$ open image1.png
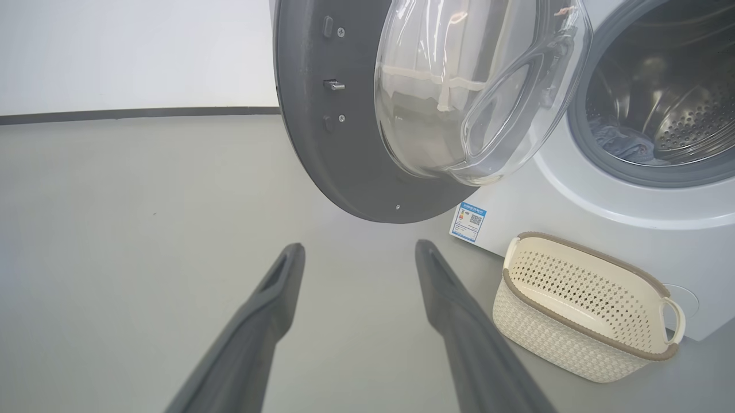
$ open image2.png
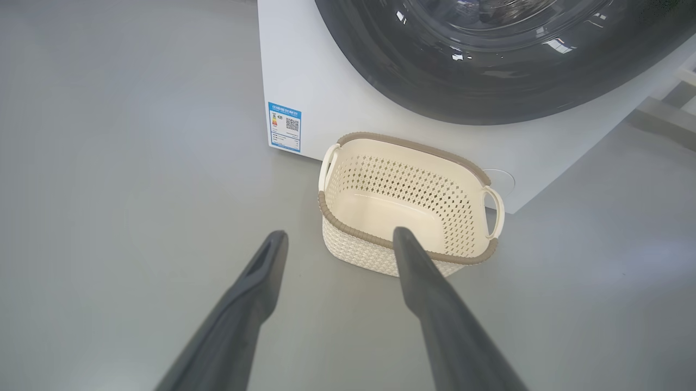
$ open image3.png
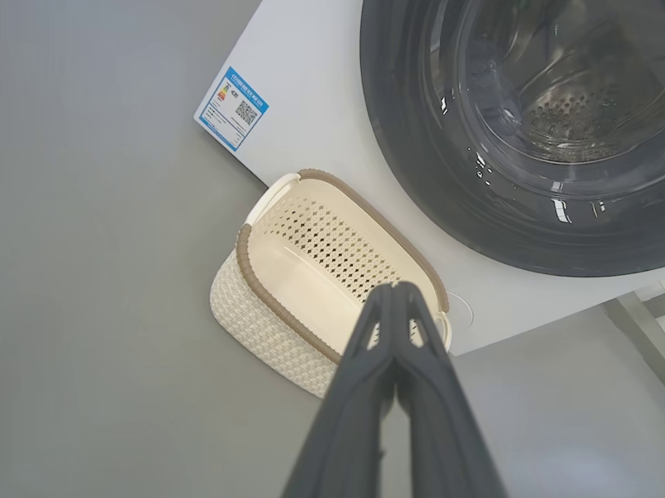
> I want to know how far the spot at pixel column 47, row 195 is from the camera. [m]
0.465 m.
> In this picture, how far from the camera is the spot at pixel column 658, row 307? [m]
1.423 m.
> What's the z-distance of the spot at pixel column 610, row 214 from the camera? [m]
0.402 m.
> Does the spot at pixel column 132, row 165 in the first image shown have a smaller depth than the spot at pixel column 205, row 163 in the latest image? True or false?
False.
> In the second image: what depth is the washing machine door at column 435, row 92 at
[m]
0.366 m.
